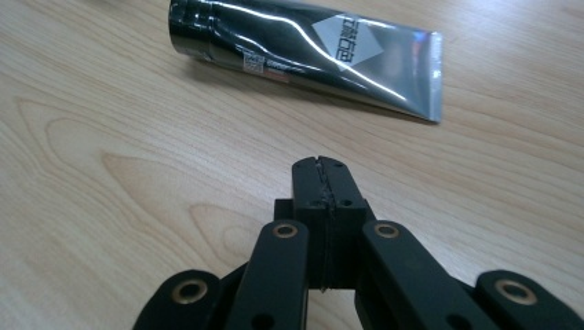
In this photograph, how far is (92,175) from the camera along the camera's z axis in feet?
0.483

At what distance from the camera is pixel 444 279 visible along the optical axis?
55 millimetres

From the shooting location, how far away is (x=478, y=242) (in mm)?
127

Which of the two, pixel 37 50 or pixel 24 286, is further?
pixel 37 50

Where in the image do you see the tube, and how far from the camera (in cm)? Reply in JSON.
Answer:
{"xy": [303, 44], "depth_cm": 15.1}

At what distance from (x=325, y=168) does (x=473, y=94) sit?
0.385 feet

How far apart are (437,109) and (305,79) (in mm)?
70

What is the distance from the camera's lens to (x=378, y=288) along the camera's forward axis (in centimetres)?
6.6

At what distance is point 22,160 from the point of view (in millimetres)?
153

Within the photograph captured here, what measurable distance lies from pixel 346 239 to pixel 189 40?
0.426 feet

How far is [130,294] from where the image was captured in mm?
122

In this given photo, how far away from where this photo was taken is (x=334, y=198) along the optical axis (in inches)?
3.11

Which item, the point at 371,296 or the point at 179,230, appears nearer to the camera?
the point at 371,296

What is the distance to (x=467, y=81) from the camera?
166mm

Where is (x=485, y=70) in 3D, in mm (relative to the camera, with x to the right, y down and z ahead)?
(110, -54, 169)

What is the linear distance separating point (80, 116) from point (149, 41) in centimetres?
6.3

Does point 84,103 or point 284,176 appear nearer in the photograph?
point 284,176

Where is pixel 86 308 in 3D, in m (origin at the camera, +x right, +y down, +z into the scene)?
(-0.083, 0.058, 0.120)
